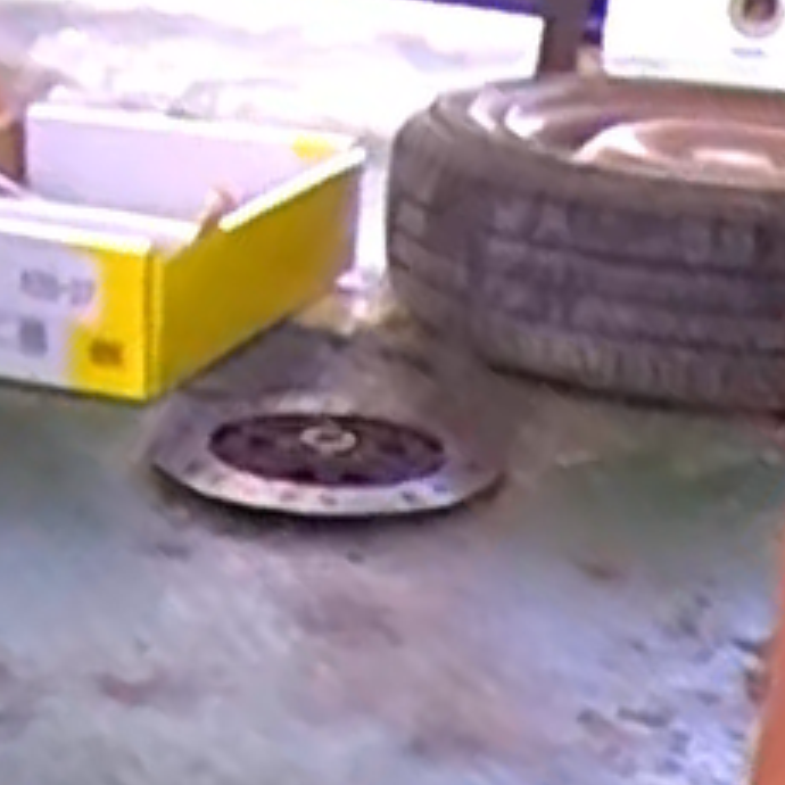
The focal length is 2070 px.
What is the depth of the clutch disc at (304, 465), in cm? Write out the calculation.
Edges: (152, 465), (493, 465)
True size ≈ 23.2 cm
Size in the image = 493 − 152 = 341 px
Distance from the camera = focal length × true size / size in the image = 2070 × 23.2 / 341 = 140.8 cm
